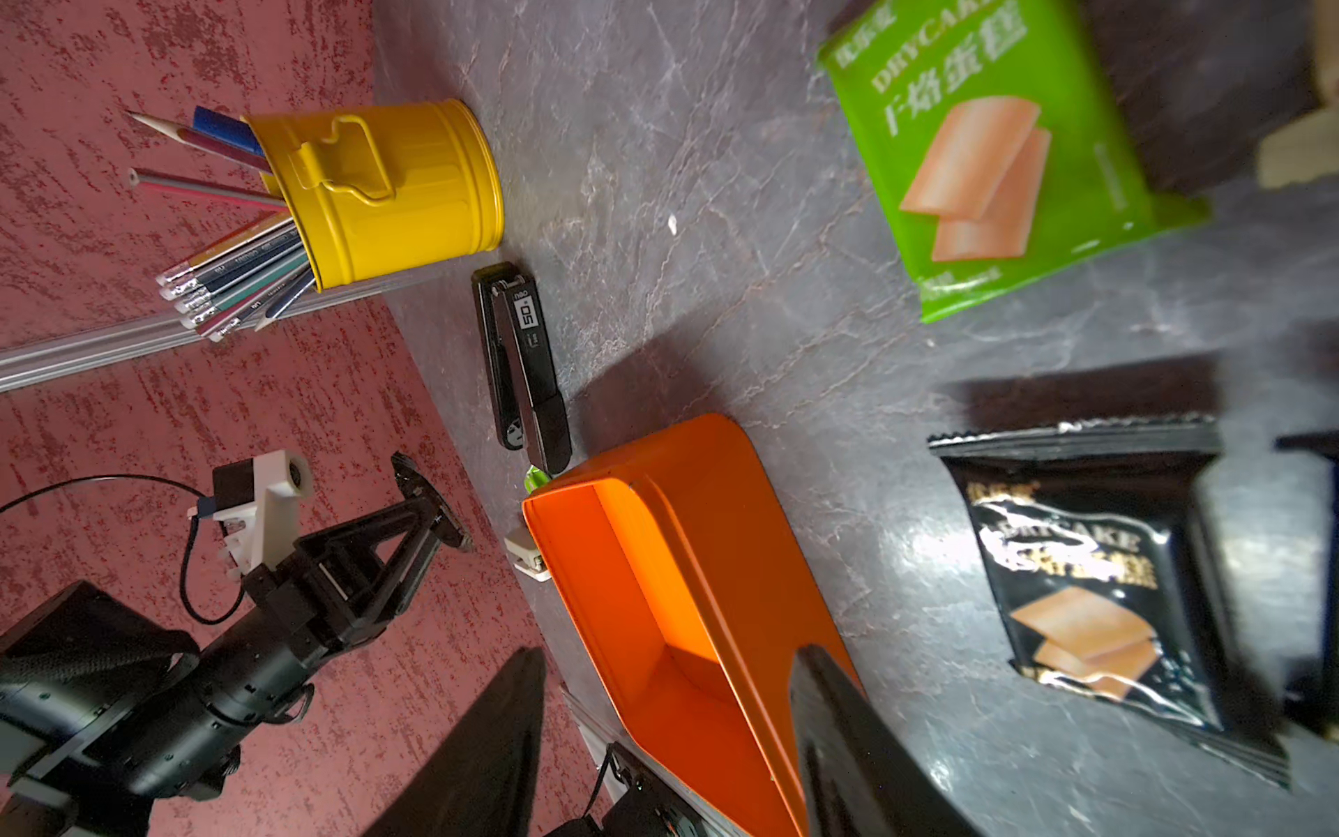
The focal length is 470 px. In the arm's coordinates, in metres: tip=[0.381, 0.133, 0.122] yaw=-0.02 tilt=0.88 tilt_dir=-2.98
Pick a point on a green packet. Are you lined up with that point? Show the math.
Green packet: at (973, 94)
Spot straight below the gripper: (922, 446)
Offset right in the image ≈ -0.010 m (measured in the arm's xy plane; from this camera angle, the point appears right of the landing spot)
Offset up in the image ≈ 0.091 m
Image right, in the arm's axes = (cos(yaw), sin(yaw)) = (cos(-0.02), sin(-0.02)) = (1.000, -0.020)
Image up, in the arm's axes = (-sin(yaw), cos(yaw)) = (0.020, 1.000)
Move = offset right × image right + offset up × image up = -0.010 × (1.000, -0.020) + 0.091 × (0.020, 1.000) = (-0.008, 0.091) m
Target = tip + move = (0.381, 0.133) + (-0.008, 0.091) = (0.373, 0.224) m
Distance to move = √((-0.008)² + 0.091²) = 0.091 m
Lined up (within 0.02 m)? 0.091 ≥ 0.02, so no
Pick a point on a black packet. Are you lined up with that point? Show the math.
Black packet: at (1095, 545)
Spot straight below the gripper: (922, 446)
Offset right in the image ≈ 0.046 m
Offset up in the image ≈ 0.008 m (measured in the arm's xy plane; from this camera angle, the point appears below the landing spot)
Image right, in the arm's axes = (cos(yaw), sin(yaw)) = (cos(-0.02), sin(-0.02)) = (1.000, -0.020)
Image up, in the arm's axes = (-sin(yaw), cos(yaw)) = (0.020, 1.000)
Move = offset right × image right + offset up × image up = 0.046 × (1.000, -0.020) + 0.008 × (0.020, 1.000) = (0.046, 0.007) m
Target = tip + move = (0.381, 0.133) + (0.046, 0.007) = (0.427, 0.140) m
Distance to move = √(0.046² + 0.007²) = 0.047 m
Lined up (within 0.02 m)? 0.047 ≥ 0.02, so no
